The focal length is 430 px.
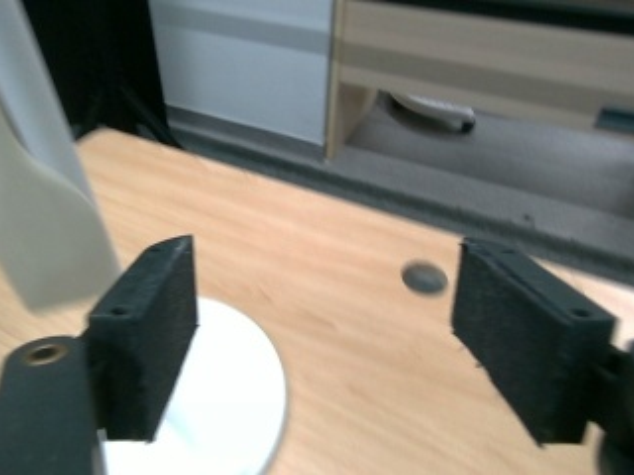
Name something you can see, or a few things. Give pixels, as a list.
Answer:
- spatula (42, 228)

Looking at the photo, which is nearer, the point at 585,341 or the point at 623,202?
the point at 585,341

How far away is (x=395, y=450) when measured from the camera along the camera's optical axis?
340mm

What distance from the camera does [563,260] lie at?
53.42 inches

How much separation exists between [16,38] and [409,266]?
1.356ft

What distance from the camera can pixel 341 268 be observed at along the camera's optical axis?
478mm

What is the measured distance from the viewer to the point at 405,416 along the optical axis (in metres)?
0.361

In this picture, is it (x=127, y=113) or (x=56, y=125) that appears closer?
(x=56, y=125)

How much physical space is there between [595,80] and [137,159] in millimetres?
1197

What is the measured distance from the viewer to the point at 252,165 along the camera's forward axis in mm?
1638

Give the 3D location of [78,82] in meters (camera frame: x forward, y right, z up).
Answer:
(1.620, -0.936, 0.610)

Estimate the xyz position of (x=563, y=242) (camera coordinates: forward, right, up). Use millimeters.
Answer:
(1400, 772, -15)

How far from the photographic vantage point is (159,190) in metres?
0.562

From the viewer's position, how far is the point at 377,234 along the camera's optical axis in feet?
1.707

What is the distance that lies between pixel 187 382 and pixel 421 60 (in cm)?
125.5

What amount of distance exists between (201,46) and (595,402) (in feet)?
5.675

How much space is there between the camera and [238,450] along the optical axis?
322mm

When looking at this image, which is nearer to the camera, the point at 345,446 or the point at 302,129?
the point at 345,446
